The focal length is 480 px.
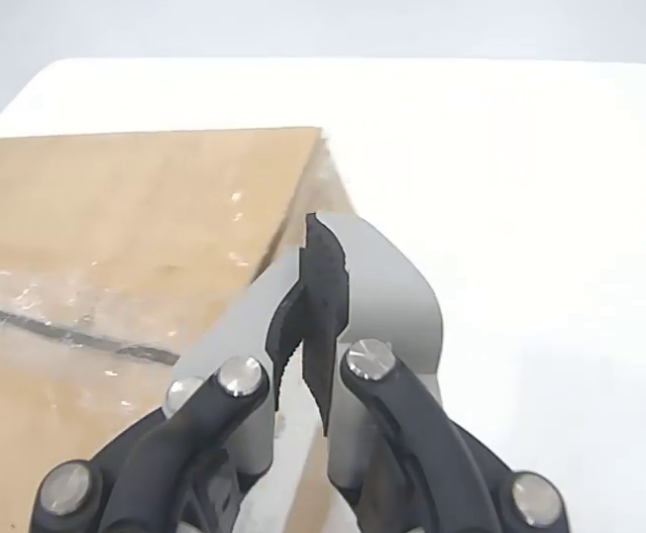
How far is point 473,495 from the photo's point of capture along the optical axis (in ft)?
0.223

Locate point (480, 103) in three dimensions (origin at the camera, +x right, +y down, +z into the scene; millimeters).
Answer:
(133, -140, 407)

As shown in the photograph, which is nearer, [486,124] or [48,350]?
[48,350]

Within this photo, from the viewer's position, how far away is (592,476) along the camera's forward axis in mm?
254

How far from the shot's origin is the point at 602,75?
0.379 meters

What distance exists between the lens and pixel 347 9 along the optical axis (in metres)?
1.618

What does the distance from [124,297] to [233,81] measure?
412 millimetres

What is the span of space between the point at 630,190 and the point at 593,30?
118.2cm

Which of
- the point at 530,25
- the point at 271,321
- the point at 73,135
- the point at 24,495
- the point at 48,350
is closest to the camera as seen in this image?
the point at 271,321

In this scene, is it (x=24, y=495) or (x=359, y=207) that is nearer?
(x=24, y=495)

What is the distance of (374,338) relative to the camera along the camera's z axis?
0.308 ft

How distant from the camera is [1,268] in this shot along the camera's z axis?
24.2 centimetres

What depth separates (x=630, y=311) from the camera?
28.8cm

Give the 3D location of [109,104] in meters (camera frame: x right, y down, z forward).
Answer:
(-0.289, -0.215, 0.619)

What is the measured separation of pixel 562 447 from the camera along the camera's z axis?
0.871 ft

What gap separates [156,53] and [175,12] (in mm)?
280

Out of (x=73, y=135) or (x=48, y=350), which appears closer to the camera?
(x=48, y=350)

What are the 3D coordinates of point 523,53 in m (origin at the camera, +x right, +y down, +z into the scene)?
(0.536, -0.573, 1.262)

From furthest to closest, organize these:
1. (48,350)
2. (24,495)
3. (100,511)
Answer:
(48,350)
(24,495)
(100,511)

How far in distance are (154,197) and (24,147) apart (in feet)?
0.452

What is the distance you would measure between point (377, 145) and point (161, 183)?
0.780ft

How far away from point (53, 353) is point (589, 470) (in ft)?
0.902

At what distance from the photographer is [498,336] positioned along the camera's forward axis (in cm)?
30.7
